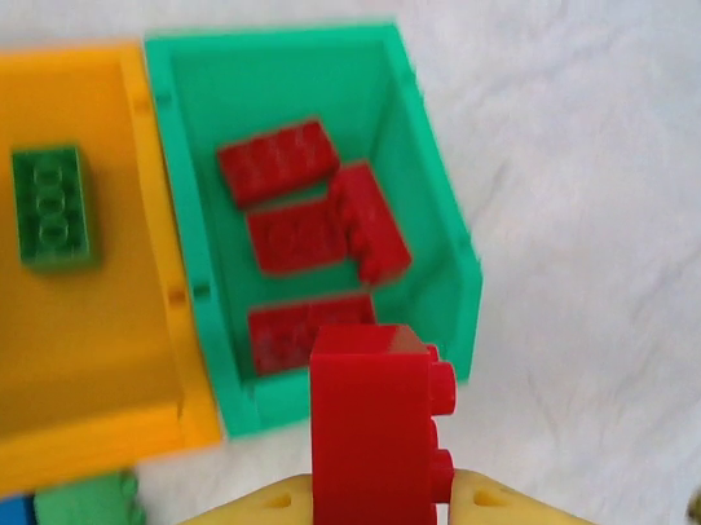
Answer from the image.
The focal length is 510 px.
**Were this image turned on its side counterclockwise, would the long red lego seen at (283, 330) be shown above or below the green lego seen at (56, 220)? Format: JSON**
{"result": "above"}

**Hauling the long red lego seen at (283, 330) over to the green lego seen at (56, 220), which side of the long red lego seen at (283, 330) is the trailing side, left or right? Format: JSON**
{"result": "right"}

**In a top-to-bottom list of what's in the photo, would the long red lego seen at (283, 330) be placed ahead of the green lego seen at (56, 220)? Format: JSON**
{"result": "no"}

